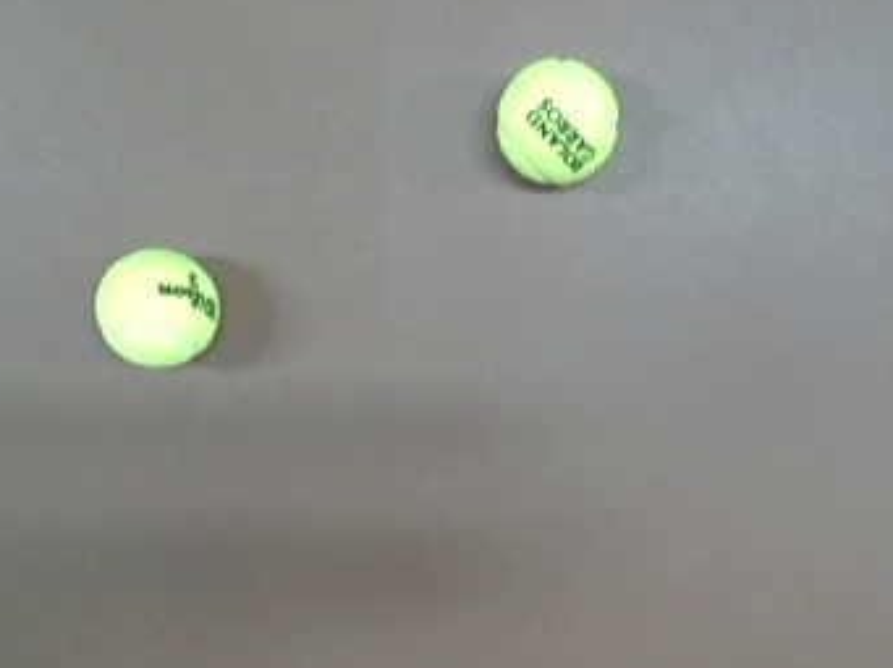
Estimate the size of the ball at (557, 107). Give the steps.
True size ≈ 6.8 cm
Opposite edges: (557, 58), (557, 184)
Size in the image = 184 − 58 = 126 px
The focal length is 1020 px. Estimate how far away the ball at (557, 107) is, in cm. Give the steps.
Depth = focal length × true size ÷ size in the image = 1020 × 6.8 ÷ 126 = 55.0 cm
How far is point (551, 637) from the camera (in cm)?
65.3
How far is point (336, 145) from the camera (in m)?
0.61
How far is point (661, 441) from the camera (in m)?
0.63
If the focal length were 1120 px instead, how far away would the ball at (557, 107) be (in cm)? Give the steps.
Depth = focal length × true size ÷ size in the image = 1120 × 6.8 ÷ 126 = 60.4 cm
